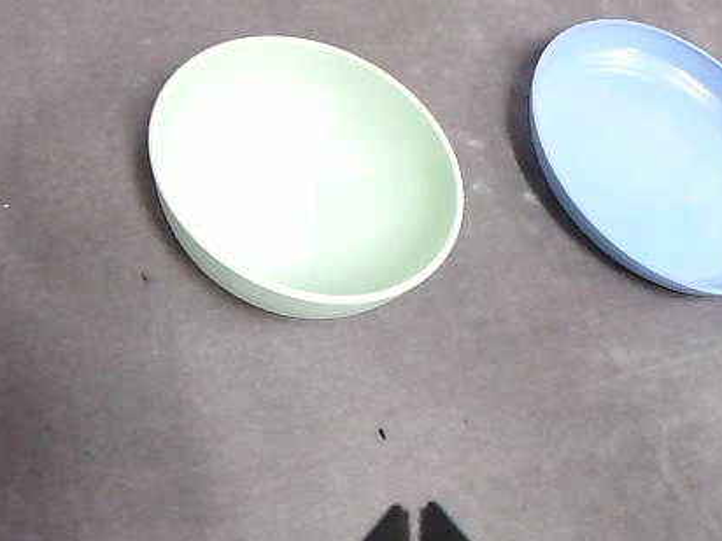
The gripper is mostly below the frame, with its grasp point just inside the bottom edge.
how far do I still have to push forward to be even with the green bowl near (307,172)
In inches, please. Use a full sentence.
The gripper's remaining advance to be level with the green bowl is 11.4 inches.
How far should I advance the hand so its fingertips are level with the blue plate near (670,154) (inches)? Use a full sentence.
For the fingertips to be even with the blue plate, the arm must advance 16.4 inches.
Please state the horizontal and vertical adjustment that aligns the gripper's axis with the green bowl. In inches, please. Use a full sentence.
The in-plane displacement between the gripper axis and the green bowl amounts to 2.1 inches left and 0.4 inches up.
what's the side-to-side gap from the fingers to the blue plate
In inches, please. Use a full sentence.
Measured left/right from the fingertips, the blue plate sits 6.4 inches right.
